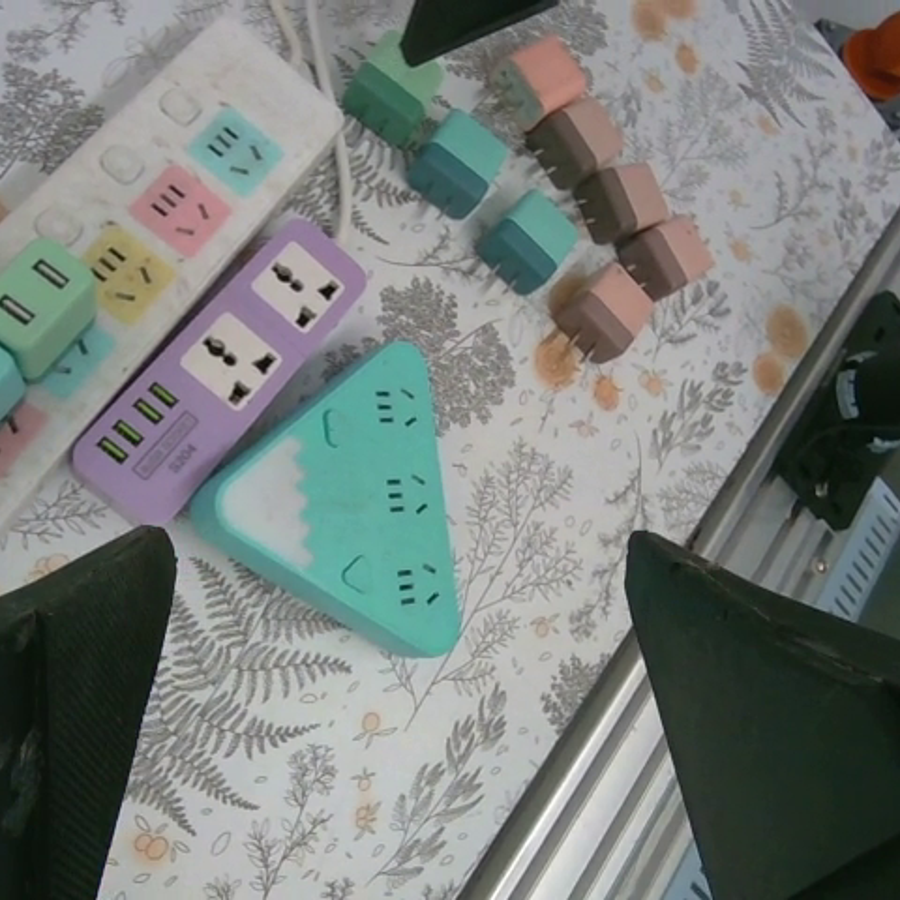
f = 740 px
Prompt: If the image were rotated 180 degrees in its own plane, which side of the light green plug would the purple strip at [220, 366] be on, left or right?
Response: Left

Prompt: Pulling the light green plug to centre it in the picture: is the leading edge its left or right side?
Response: Right

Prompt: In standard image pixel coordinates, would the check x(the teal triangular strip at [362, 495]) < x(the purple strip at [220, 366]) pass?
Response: No

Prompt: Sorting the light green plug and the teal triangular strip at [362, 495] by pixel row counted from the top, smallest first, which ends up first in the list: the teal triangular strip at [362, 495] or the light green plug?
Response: The light green plug

